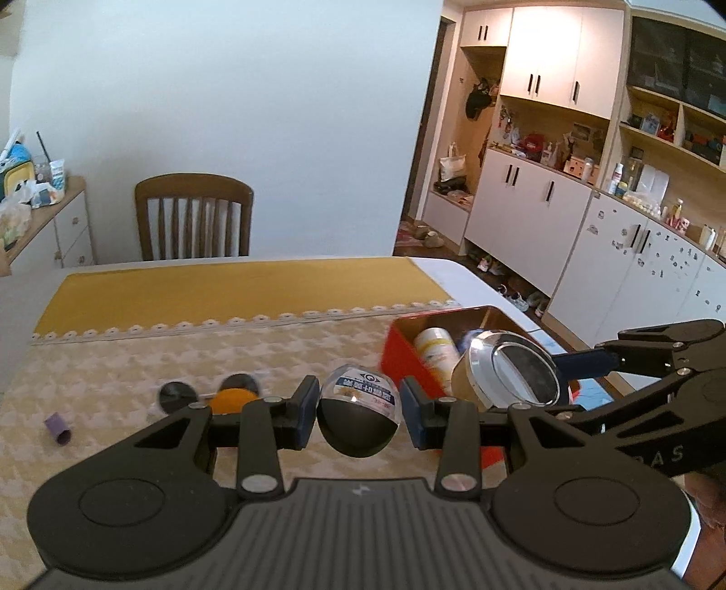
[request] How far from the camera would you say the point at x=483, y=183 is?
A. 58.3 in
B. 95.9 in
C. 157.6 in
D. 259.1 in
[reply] B
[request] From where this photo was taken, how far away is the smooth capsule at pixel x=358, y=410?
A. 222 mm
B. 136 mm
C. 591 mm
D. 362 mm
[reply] B
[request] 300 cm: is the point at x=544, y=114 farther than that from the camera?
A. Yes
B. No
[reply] B
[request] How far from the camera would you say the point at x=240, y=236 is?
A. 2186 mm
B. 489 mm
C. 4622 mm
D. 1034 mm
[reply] D
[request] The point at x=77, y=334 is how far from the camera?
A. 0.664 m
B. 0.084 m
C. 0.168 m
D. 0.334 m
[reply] D
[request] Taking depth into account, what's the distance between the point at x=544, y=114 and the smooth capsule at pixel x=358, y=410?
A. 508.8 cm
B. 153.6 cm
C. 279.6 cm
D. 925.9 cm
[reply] C
